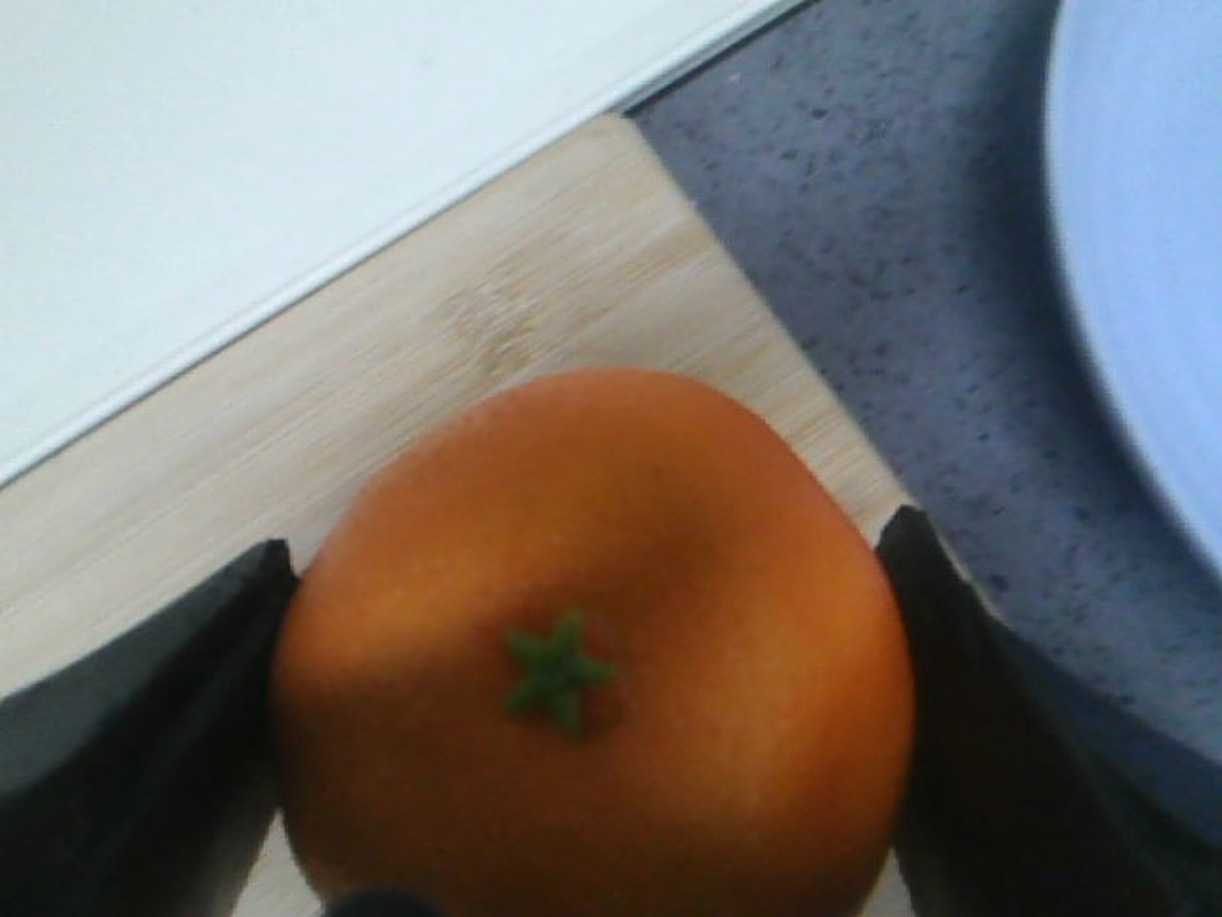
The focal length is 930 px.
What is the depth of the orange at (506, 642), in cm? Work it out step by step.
Actual span: about 6.3 cm
Endpoints: (281, 642), (904, 642)
Apparent span = 904 - 281 = 623 px
Depth = focal length * actual span / apparent span = 930 * 6.3 / 623 = 9.4 cm
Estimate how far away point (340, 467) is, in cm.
16.5
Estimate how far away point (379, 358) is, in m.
0.17
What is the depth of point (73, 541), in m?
0.16
